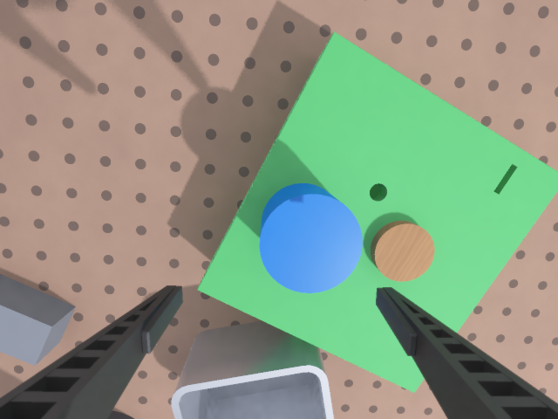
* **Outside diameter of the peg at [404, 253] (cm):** 4.0
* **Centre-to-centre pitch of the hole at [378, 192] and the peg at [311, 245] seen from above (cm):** 5.4
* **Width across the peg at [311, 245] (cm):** 5.4
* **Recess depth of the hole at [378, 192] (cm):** 1.4
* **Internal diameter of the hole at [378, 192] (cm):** 1.2
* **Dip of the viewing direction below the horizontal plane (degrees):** 78
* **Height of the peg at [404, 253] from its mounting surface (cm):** 0.9
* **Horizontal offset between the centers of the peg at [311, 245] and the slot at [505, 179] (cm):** 13.8
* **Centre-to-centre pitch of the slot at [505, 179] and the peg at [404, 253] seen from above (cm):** 8.3
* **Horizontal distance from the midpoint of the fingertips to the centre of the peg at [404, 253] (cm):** 8.7
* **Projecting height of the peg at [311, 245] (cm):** 4.6
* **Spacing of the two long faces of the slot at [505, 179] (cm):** 0.4
